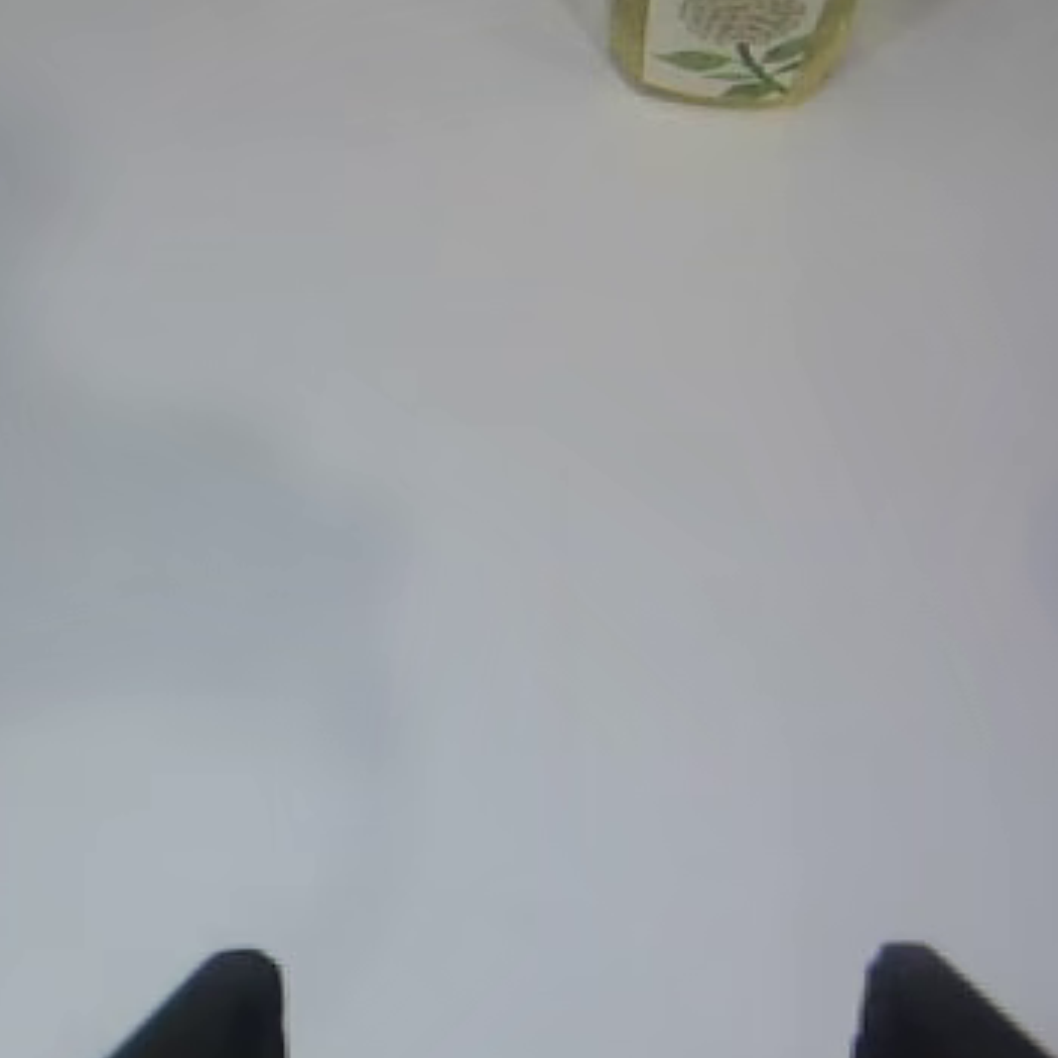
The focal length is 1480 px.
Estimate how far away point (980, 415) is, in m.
0.38
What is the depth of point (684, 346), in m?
0.38
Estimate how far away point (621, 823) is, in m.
0.37
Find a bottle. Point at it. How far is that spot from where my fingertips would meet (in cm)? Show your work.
Where the fingertips would meet: pixel (566, 1053), depth ≈ 12.0 cm
Bottle: pixel (714, 43), depth ≈ 35.7 cm
Forward = object depth - fingertip depth = 35.7 - 12.0 = 23.7 cm
Right of the fingertips ≈ 4.0 cm
Down from the fingertips ≈ -17.9 cm
Straight-line distance = √(forward² + right² + down²) = √(23.7² + 4.0² + (-17.9)²) = 30.0 cm
